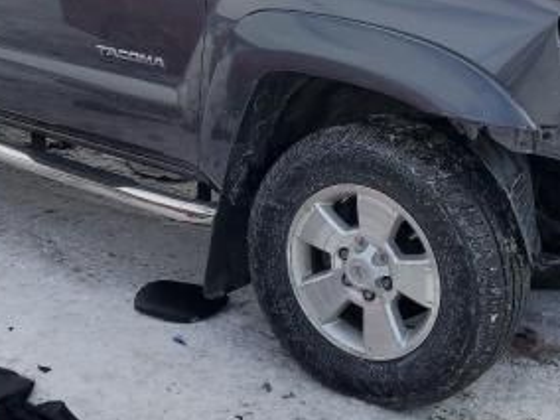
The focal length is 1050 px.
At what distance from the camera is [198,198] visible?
3.87m

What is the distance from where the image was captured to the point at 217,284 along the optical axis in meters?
3.52

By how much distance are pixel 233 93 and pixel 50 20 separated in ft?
2.96

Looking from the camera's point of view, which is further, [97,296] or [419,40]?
[97,296]

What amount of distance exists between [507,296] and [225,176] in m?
0.99

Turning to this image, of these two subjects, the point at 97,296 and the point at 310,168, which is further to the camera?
the point at 97,296

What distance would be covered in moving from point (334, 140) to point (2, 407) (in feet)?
4.04

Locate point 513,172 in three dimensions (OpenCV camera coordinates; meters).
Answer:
(0.65, -0.11, 2.97)

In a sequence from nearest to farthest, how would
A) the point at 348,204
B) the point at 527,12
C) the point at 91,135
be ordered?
the point at 527,12
the point at 348,204
the point at 91,135

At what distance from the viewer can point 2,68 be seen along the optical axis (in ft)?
13.2

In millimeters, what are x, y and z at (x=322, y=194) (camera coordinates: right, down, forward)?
(127, -49, 3189)

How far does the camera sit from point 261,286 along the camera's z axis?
11.2 feet

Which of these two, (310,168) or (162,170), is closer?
(310,168)

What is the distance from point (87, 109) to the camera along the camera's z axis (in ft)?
12.4

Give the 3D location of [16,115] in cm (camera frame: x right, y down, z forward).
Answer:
(-104, -37, 411)

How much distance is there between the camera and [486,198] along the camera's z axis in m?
3.00

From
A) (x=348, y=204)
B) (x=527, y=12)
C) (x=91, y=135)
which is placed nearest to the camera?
(x=527, y=12)

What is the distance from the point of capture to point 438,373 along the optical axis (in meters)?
3.08

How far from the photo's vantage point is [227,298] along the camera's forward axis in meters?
4.00

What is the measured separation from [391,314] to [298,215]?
404mm

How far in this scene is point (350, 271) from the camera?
3.20 meters

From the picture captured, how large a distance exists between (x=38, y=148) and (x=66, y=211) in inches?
24.3

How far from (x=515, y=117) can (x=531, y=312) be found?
1471 mm
